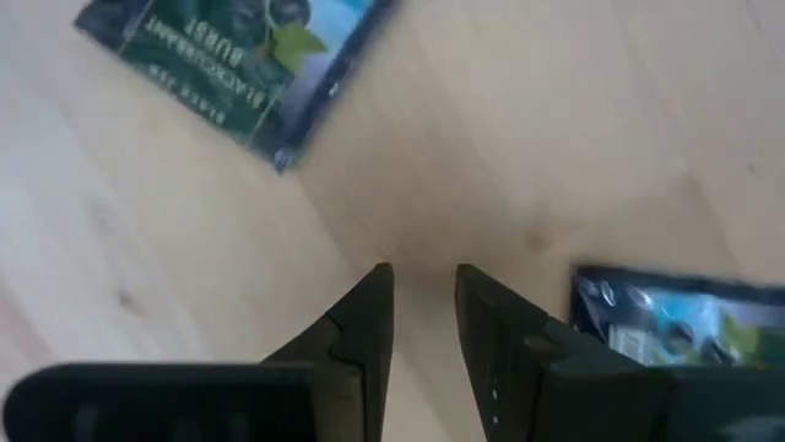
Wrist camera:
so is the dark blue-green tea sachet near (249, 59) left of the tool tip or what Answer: Yes.
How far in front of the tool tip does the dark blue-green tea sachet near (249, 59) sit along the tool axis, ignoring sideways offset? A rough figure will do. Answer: 2cm.
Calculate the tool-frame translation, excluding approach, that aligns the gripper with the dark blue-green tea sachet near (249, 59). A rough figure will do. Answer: 5cm to the left / 6cm up.
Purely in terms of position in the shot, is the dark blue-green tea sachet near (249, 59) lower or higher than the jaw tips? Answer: Higher.
